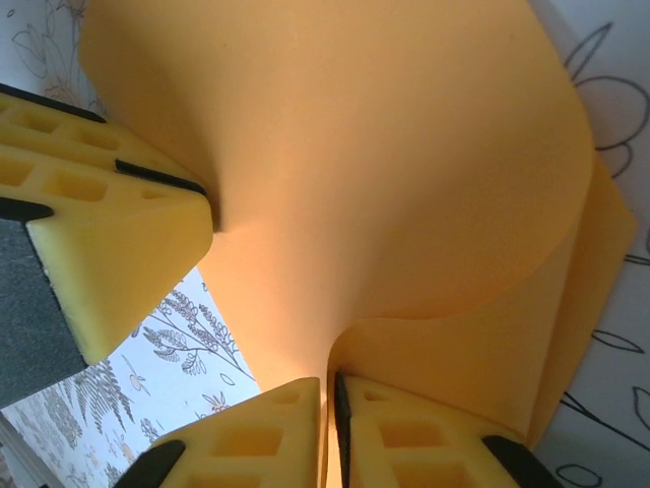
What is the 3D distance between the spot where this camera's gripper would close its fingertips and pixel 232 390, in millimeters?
47

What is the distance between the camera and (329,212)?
79 millimetres

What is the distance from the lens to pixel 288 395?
0.080 meters

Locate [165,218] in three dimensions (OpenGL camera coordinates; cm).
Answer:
(-3.4, 0.5, -8.3)

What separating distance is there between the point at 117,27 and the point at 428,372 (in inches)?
4.42

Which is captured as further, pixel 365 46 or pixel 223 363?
pixel 223 363

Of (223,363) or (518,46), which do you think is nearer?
(518,46)

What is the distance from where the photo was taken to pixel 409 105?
63mm

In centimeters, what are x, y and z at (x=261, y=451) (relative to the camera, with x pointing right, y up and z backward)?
(-1.2, -3.6, -6.9)

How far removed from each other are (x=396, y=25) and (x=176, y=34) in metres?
0.055

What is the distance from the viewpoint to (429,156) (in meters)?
0.064

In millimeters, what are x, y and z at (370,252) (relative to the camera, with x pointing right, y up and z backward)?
(8, -2, -76)

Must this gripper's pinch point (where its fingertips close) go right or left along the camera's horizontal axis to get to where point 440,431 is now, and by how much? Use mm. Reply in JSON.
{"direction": "right", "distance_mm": 18}

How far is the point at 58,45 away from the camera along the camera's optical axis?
0.418 feet

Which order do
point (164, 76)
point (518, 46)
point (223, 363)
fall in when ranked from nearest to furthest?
point (518, 46) < point (164, 76) < point (223, 363)

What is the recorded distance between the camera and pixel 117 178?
8.4 centimetres

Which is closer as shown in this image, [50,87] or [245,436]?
[245,436]

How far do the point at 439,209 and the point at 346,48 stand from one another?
0.103ft

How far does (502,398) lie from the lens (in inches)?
2.68

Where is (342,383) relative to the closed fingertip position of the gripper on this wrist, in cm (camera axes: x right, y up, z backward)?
(0.2, 0.6, 0.9)

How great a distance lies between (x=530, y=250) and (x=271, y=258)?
2.21 inches

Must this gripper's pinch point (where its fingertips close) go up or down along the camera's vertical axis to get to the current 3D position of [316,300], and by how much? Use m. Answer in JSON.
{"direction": "up", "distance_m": 0.023}

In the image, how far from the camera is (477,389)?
0.230 ft

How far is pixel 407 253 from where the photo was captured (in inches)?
2.80

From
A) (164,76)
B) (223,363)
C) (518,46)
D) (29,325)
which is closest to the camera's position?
(518,46)

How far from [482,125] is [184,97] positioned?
7.0 centimetres

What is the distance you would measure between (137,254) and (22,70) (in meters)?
0.125
